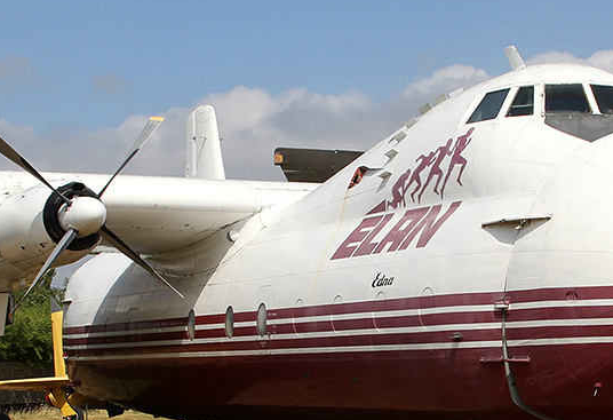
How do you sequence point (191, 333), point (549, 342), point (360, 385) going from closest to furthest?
point (549, 342)
point (360, 385)
point (191, 333)

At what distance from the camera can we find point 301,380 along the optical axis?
15.7 meters

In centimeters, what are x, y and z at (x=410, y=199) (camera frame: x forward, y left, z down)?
(1453, -135, -13)

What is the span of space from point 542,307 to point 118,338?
10590 mm

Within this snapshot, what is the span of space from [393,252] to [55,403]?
16.0 meters

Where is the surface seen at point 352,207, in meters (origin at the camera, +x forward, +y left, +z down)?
(15.79, -0.65, -0.02)

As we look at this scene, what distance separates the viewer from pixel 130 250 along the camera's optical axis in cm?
1889

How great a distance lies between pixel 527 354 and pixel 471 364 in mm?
786

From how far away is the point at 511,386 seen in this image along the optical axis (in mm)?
12340

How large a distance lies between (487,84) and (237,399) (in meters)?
6.79

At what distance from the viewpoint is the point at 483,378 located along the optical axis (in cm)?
1256

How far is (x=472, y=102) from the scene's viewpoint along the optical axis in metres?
14.1

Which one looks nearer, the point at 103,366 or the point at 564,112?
the point at 564,112

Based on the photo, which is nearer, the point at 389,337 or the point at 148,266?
the point at 389,337

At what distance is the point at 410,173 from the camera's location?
14670mm

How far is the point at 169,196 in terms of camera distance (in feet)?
57.9

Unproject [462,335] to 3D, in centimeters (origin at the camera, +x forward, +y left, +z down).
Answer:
(1272, -180, 145)

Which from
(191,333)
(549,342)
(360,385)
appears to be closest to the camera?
(549,342)

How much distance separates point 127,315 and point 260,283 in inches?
182

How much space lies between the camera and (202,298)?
17982 millimetres

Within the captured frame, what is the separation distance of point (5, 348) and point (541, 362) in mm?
34980

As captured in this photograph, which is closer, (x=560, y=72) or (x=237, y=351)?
(x=560, y=72)

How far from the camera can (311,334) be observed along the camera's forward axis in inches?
597
